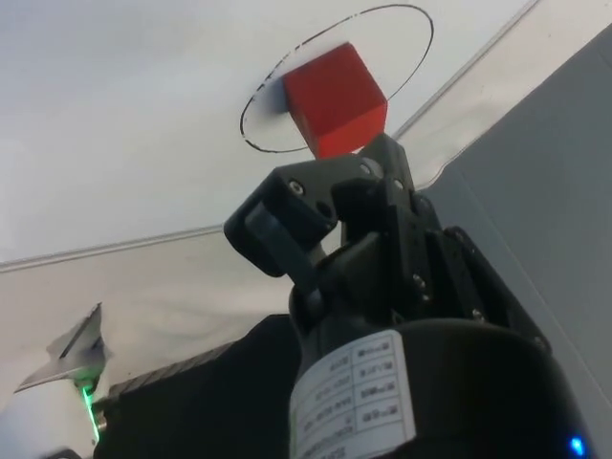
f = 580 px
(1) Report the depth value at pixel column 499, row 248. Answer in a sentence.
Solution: The camera sees pixel column 499, row 248 at a depth of 136.9cm.
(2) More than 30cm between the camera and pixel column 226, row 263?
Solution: yes
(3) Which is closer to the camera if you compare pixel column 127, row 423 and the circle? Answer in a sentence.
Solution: Pixel column 127, row 423 and the circle differ in depth, and the closer of them is the circle.
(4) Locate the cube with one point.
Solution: column 334, row 98
